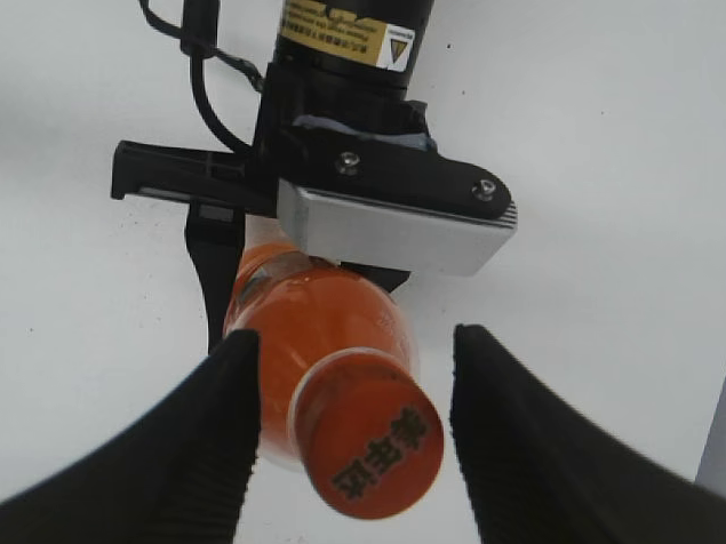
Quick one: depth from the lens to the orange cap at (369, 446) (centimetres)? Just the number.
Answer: 11
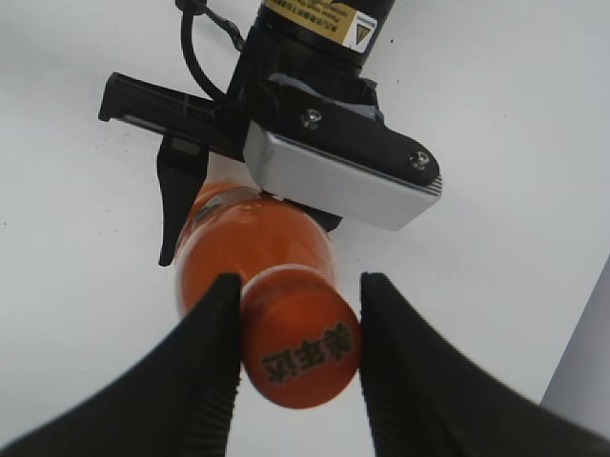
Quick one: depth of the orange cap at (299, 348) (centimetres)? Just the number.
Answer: 11
